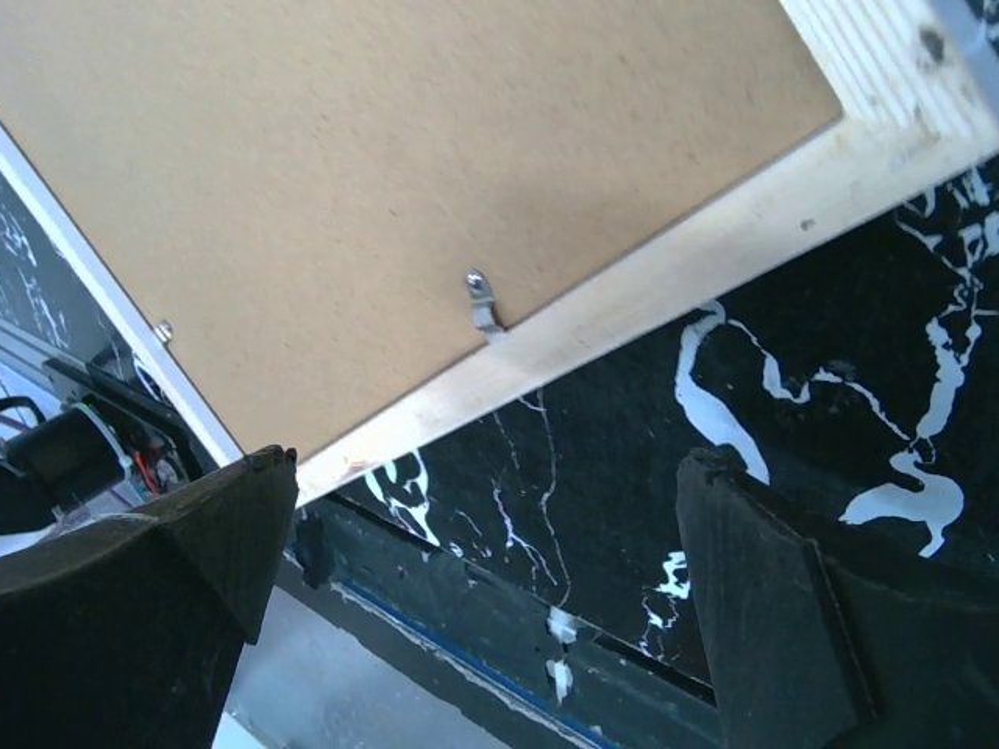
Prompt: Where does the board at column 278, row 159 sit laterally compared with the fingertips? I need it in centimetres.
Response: 6.3 centimetres to the left.

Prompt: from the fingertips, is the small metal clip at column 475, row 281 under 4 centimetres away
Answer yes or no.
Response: No.

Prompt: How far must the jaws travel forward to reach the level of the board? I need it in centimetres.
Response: 10.1 centimetres.

